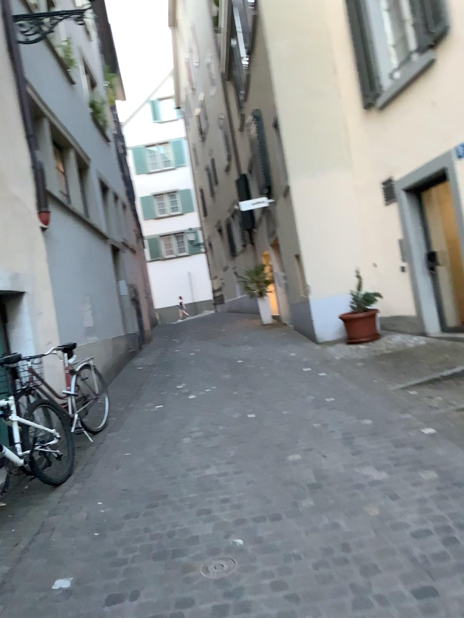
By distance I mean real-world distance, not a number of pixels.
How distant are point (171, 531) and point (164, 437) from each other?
1.79 m

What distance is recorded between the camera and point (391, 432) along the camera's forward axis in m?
3.80

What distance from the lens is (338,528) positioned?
259cm

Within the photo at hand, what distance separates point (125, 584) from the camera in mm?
2400

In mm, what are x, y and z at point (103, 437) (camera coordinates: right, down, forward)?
(-1207, 1282, 4891)

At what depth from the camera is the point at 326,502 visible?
2885 mm

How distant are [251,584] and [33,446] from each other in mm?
2018

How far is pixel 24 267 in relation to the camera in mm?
4684

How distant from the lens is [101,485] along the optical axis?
3652 mm

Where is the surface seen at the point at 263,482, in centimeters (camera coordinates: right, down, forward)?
(21, 115, 327)

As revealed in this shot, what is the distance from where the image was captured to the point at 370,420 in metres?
4.12

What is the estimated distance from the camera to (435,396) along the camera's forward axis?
4.48 m

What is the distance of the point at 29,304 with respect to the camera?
472cm

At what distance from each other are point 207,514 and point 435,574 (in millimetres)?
1284

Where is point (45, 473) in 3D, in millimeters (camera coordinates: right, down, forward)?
(-1354, 1253, 3768)

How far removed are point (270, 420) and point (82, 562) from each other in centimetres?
224
